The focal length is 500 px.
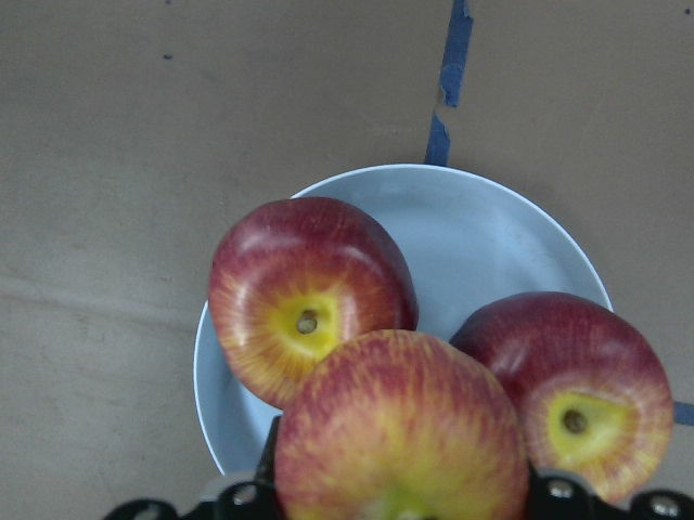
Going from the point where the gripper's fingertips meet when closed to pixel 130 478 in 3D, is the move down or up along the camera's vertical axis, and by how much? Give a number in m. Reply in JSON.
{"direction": "down", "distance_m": 0.049}

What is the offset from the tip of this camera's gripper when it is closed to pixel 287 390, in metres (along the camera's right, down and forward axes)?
(-0.032, -0.015, 0.005)

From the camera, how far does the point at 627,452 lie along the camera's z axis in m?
0.161

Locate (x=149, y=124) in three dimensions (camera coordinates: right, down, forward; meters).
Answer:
(-0.091, -0.063, 0.229)

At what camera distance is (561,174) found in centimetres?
22.0

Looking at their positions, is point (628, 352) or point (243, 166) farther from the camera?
point (243, 166)

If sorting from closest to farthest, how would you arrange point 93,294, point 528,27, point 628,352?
point 628,352 < point 528,27 < point 93,294

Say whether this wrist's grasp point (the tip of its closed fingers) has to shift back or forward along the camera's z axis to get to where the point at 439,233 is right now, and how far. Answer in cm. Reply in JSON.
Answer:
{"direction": "forward", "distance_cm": 6.0}

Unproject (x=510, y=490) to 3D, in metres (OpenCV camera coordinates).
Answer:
(0.036, 0.051, 0.112)

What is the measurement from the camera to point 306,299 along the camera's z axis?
161 mm

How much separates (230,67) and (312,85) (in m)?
0.038

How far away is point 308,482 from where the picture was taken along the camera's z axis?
0.113 m

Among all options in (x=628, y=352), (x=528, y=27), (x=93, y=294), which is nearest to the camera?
(x=628, y=352)

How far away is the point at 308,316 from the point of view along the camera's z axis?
6.40 inches

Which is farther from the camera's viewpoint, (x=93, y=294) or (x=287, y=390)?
(x=93, y=294)

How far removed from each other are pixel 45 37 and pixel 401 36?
6.37 inches

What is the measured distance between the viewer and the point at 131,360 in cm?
24.1

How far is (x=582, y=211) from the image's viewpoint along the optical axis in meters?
0.222

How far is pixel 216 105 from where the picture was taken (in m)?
0.226

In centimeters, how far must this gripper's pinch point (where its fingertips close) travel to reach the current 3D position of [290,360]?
4.1

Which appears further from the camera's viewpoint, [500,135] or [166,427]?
[166,427]

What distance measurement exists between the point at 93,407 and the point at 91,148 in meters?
0.124

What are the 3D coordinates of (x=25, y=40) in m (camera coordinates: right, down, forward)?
(-0.148, -0.101, 0.229)

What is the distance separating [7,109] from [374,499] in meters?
0.239

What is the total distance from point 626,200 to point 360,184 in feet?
0.385

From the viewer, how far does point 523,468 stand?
0.383 feet

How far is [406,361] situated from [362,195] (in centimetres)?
10.4
